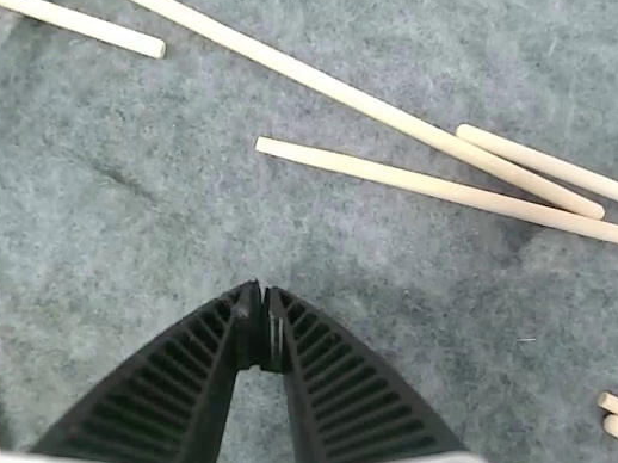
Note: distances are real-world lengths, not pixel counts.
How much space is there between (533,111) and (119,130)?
0.131m

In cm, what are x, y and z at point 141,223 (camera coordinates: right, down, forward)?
(-4.8, -0.2, 15.4)

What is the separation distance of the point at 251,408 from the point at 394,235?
0.210ft

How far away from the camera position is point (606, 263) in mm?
169

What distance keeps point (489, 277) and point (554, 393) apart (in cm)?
3.6

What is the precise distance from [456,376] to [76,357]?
0.343ft

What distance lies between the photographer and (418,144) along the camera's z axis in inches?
6.68

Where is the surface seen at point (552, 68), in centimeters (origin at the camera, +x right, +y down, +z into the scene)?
(8.0, -5.4, 18.1)

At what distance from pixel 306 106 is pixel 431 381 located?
0.089 m

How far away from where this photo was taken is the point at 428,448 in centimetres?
8.5

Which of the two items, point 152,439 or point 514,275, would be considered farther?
point 514,275

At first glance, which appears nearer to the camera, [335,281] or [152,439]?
[152,439]

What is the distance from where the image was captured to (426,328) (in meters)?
0.159

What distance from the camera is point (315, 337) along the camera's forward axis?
0.377 ft

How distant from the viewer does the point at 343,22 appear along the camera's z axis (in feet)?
0.574

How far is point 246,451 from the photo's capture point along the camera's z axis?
146 mm

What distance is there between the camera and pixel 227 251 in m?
0.156

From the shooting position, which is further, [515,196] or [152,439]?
[515,196]

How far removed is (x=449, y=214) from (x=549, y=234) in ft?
0.102

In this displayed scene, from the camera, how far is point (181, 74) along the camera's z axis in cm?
16.5

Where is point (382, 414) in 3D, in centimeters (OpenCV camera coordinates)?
(1.2, 3.0, 9.1)
